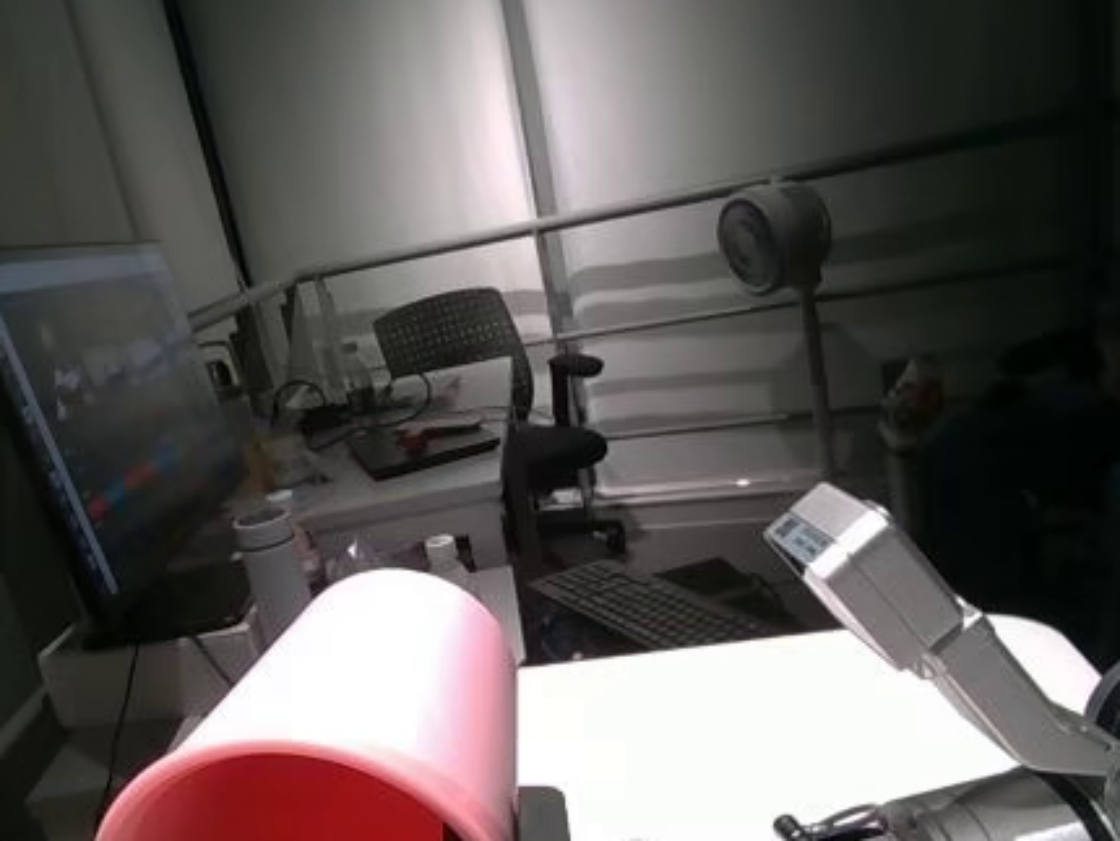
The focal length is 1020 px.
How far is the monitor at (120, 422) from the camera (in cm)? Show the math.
Real size ≈ 35.9 cm
Edges: (43, 247), (177, 553)
Size in pixels = √((177 − 43)² + (553 − 247)²) = 334 px
Depth = focal length × real size / size in pixels = 1020 × 35.9 / 334 = 109.6 cm
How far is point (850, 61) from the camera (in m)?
2.707
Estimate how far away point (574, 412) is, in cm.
298.2
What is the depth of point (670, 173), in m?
2.894
